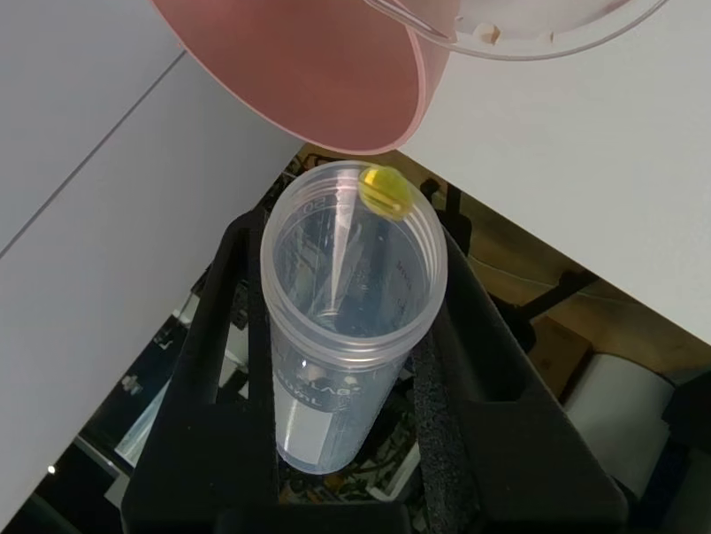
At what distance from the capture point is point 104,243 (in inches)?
18.77

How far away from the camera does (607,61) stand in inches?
9.58

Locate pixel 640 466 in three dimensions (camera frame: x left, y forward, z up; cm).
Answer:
(-85.8, 186.5, -60.4)

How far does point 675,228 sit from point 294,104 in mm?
204

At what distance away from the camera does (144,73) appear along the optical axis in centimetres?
39.5

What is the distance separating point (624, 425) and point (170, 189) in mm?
1791

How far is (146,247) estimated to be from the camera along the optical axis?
1.823 ft

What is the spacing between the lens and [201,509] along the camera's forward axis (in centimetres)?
6.5

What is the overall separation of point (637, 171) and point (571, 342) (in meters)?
1.87

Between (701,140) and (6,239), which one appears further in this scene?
(6,239)

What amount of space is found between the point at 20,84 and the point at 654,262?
1.226 ft

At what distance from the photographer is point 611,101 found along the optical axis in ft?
0.85

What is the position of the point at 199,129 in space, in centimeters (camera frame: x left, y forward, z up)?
(14.6, 51.3, 12.7)

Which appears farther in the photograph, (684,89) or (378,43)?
(378,43)

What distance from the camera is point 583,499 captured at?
69 mm

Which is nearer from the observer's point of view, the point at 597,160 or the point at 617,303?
the point at 597,160

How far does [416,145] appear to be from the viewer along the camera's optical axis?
386 mm
